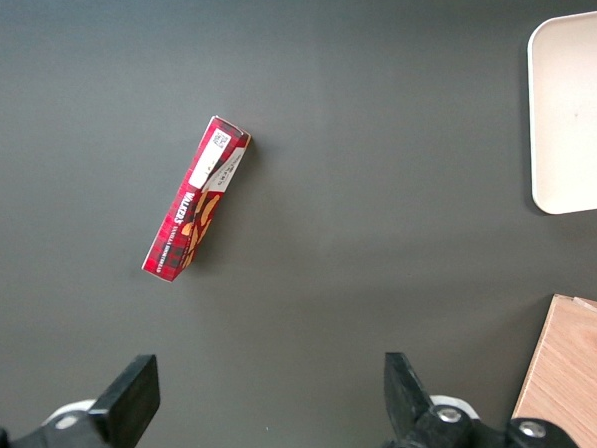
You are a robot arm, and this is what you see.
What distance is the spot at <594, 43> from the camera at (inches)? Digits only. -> 21.0
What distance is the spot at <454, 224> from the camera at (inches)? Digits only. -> 22.6
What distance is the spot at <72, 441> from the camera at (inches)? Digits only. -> 3.5
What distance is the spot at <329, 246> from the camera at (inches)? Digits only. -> 22.8
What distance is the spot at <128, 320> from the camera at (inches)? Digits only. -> 23.4
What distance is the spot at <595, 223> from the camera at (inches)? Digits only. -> 22.8
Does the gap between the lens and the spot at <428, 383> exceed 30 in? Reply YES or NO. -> NO.
